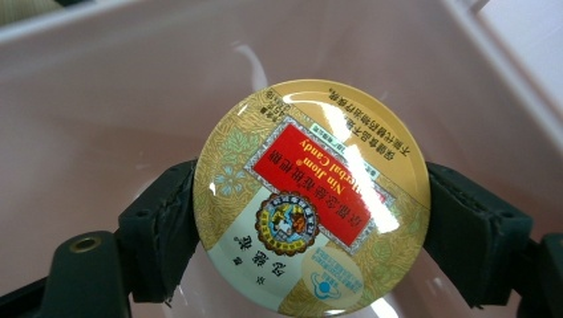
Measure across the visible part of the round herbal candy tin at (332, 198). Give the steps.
Actual size: about 6.5 cm
Edge pixels: (194, 198), (429, 198)
Apparent size = 429 - 194 = 235 px
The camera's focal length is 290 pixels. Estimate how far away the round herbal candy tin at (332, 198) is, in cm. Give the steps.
Distance = focal length * actual size / apparent size = 290 * 6.5 / 235 = 8.0 cm
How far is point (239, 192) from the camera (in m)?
0.08
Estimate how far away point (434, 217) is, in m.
0.08
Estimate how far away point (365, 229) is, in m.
0.08
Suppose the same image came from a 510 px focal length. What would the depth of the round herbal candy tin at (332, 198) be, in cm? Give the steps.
Distance = focal length * actual size / apparent size = 510 * 6.5 / 235 = 14.1 cm
